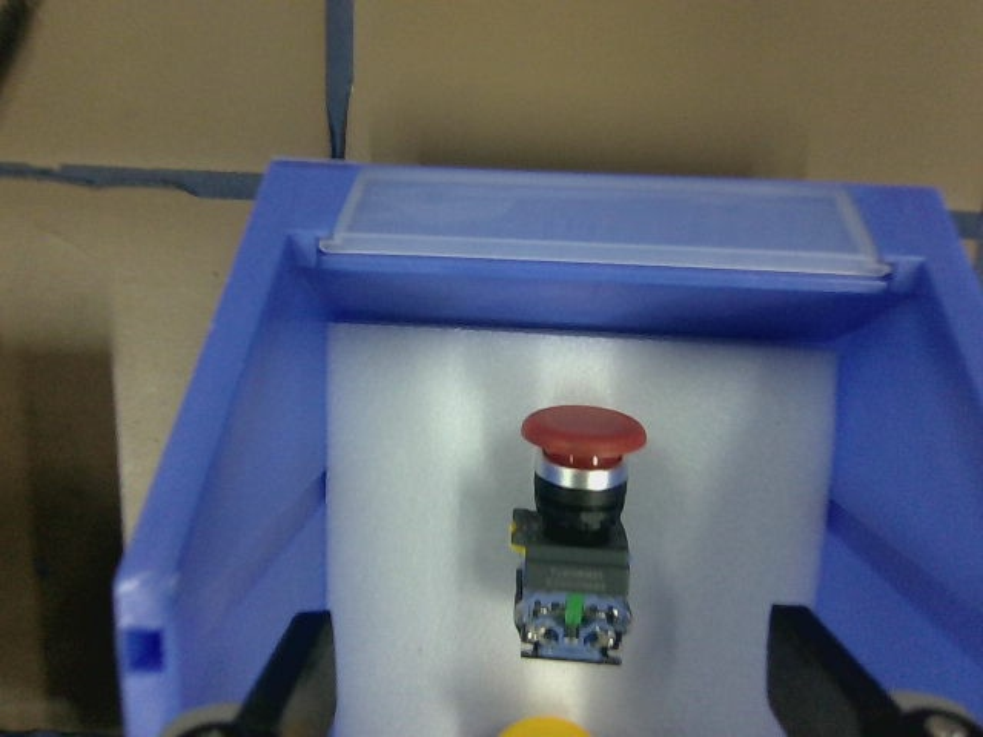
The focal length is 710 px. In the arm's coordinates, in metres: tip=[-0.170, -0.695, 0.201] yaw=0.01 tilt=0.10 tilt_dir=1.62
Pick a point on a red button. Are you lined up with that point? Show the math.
Red button: pixel (581, 524)
Where the gripper would land: (536, 561)
Error right in the picture: about 0.013 m
Error up in the picture: about 0.010 m
Picture right, in the arm's axes = (cos(yaw), sin(yaw)) = (cos(0.01), sin(0.01)) = (1.000, 0.010)
Picture up, in the arm's axes = (-sin(yaw), cos(yaw)) = (-0.010, 1.000)
Move = error right * picture right + error up * picture up = 0.013 * (1.000, 0.010) + 0.010 * (-0.010, 1.000) = (0.013, 0.010) m
Target = tip + move = (-0.170, -0.695) + (0.013, 0.010) = (-0.157, -0.685) m
Length of the move = sqrt(0.013^2 + 0.010^2) = 0.016 m
Lined up (within 0.02 m)? 0.016 < 0.02, so yes
